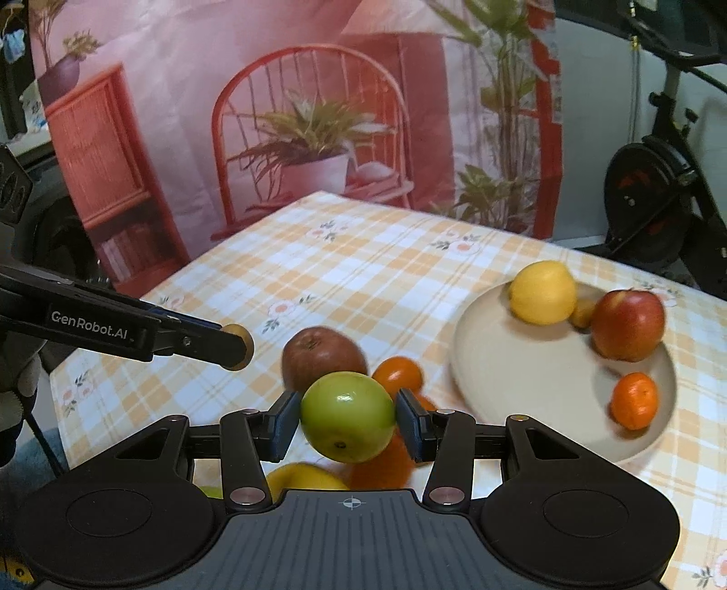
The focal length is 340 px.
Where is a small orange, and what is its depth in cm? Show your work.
Position in the image: (395, 373)
Edges: (384, 360), (416, 393)
Size in pixels = √((416 - 384)² + (393 - 360)²) = 46 px
Physical size ≈ 3.2 cm
Distance = focal length · physical size / size in pixels = 340 · 3.2 / 46 = 23.7 cm
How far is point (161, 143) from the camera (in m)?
0.526
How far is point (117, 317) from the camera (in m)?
0.109
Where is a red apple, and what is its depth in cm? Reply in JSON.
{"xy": [629, 320], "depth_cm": 18.8}
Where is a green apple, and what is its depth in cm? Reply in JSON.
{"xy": [346, 412], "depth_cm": 12.9}
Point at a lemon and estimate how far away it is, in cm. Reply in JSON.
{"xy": [544, 297], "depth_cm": 24.3}
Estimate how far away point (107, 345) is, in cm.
10.8
